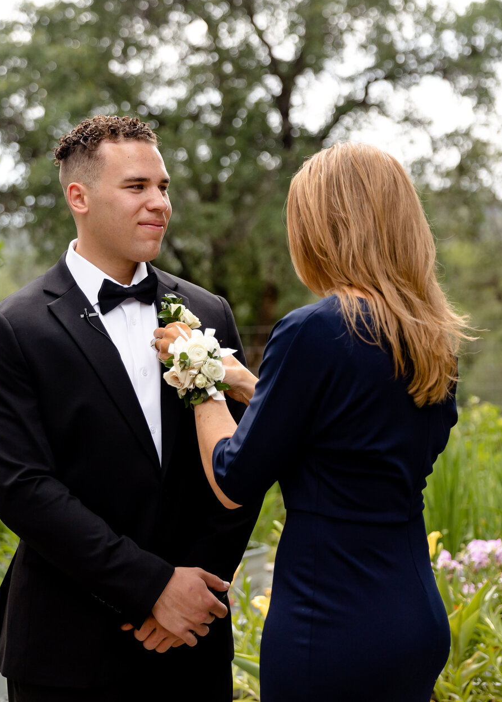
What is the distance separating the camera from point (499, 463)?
4.81 m

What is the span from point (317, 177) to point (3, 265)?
427 cm

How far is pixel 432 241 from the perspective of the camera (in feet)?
6.52

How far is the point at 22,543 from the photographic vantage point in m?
2.21

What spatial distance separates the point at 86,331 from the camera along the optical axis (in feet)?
7.10

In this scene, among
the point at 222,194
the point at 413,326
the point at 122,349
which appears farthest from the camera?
the point at 222,194

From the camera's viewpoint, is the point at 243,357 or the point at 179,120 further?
the point at 179,120

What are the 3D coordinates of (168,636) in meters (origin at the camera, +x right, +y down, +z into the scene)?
(-0.20, 0.69, 2.08)

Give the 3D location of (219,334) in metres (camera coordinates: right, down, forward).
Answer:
(-0.09, -0.05, 2.48)

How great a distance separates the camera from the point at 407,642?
73.9 inches

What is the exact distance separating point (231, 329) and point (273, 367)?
734 mm

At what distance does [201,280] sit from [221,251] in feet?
2.93

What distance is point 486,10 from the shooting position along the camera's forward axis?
59.6ft

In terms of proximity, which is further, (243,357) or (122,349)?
(243,357)

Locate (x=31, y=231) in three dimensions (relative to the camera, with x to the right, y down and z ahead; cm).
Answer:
(-482, -263, 1875)

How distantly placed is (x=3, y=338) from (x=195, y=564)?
74 centimetres

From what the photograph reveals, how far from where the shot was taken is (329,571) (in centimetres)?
187

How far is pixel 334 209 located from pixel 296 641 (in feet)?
3.11

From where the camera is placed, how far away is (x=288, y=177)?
17422 mm

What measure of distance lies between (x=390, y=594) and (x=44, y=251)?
1746cm

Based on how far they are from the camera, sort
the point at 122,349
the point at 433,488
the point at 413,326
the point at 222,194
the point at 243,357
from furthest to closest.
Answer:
the point at 222,194 > the point at 433,488 > the point at 243,357 > the point at 122,349 > the point at 413,326

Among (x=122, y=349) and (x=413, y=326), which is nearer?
(x=413, y=326)

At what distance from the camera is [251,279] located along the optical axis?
19.4m
